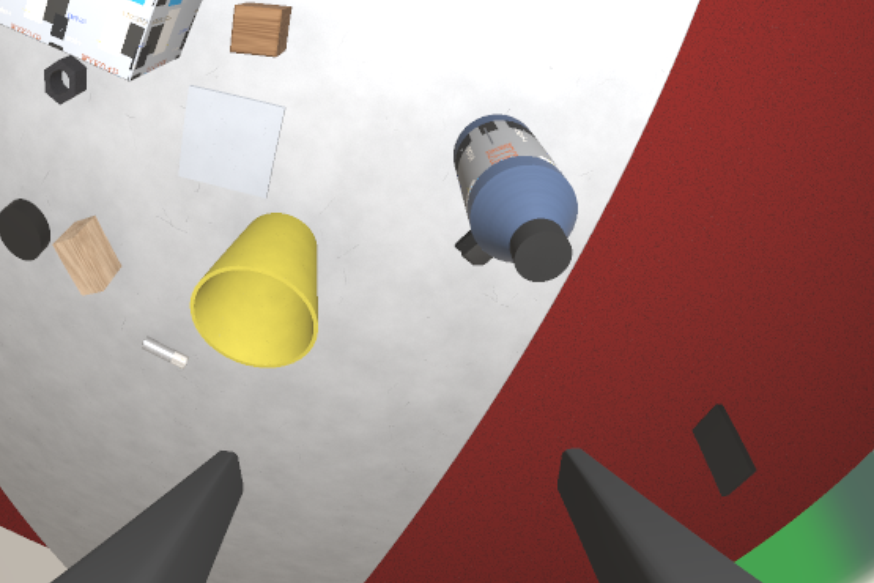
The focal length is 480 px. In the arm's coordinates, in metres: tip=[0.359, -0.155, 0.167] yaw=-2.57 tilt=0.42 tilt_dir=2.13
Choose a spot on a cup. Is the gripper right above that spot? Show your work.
Cup: pixel (259, 301)
Going straight down, the gripper lands at: (399, 165)
Gap right in the picture ≈ -0.114 m
Gap up in the picture ≈ -0.099 m
Picture right, in the arm's axes = (cos(yaw), sin(yaw)) = (cos(-2.57), sin(-2.57)) = (-0.841, -0.541)
Picture up, in the arm's axes = (-sin(yaw), cos(yaw)) = (0.541, -0.841)
Move = gap right × picture right + gap up × picture up = -0.114 × (-0.841, -0.541) + (-0.099) × (0.541, -0.841) = (0.042, 0.145) m
Goal = tip + move = (0.359, -0.155) + (0.042, 0.145) = (0.401, -0.010) m
Length of the move = √(0.042² + 0.145²) = 0.151 m
Lined up (within 0.02 m)? 0.151 ≥ 0.02, so no
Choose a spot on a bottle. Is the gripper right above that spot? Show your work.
Bottle: pixel (515, 197)
Going straight down, the gripper lands at: (399, 165)
Gap right in the picture ≈ 0.060 m
Gap up in the picture ≈ 0.028 m (measured in the arm's xy plane; from this camera angle, the point appears below the landing spot)
Picture right, in the arm's axes = (cos(yaw), sin(yaw)) = (cos(-2.57), sin(-2.57)) = (-0.841, -0.541)
Picture up, in the arm's axes = (-sin(yaw), cos(yaw)) = (0.541, -0.841)
Move = gap right × picture right + gap up × picture up = 0.060 × (-0.841, -0.541) + 0.028 × (0.541, -0.841) = (-0.035, -0.056) m
Goal = tip + move = (0.359, -0.155) + (-0.035, -0.056) = (0.324, -0.211) m
Length of the move = √((-0.035)² + (-0.056)²) = 0.066 m
Lined up (within 0.02 m)? 0.066 ≥ 0.02, so no
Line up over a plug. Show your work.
Plug: pixel (471, 249)
Going straight down, the gripper lands at: (399, 165)
Gap right in the picture ≈ 0.057 m
Gap up in the picture ≈ -0.067 m
Picture right, in the arm's axes = (cos(yaw), sin(yaw)) = (cos(-2.57), sin(-2.57)) = (-0.841, -0.541)
Picture up, in the arm's axes = (-sin(yaw), cos(yaw)) = (0.541, -0.841)
Move = gap right × picture right + gap up × picture up = 0.057 × (-0.841, -0.541) + (-0.067) × (0.541, -0.841) = (-0.084, 0.026) m
Goal = tip + move = (0.359, -0.155) + (-0.084, 0.026) = (0.275, -0.129) m
Length of the move = √((-0.084)² + 0.026²) = 0.088 m
Already lined up (within 0.02 m)? 0.088 ≥ 0.02, so no
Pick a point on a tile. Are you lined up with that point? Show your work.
Tile: pixel (230, 141)
Going straight down, the gripper lands at: (399, 165)
Gap right in the picture ≈ -0.125 m
Gap up in the picture ≈ 0.026 m
Picture right, in the arm's axes = (cos(yaw), sin(yaw)) = (cos(-2.57), sin(-2.57)) = (-0.841, -0.541)
Picture up, in the arm's axes = (-sin(yaw), cos(yaw)) = (0.541, -0.841)
Move = gap right × picture right + gap up × picture up = -0.125 × (-0.841, -0.541) + 0.026 × (0.541, -0.841) = (0.119, 0.046) m
Goal = tip + move = (0.359, -0.155) + (0.119, 0.046) = (0.478, -0.109) m
Length of the move = √(0.119² + 0.046²) = 0.128 m
Lined up (within 0.02 m)? 0.128 ≥ 0.02, so no
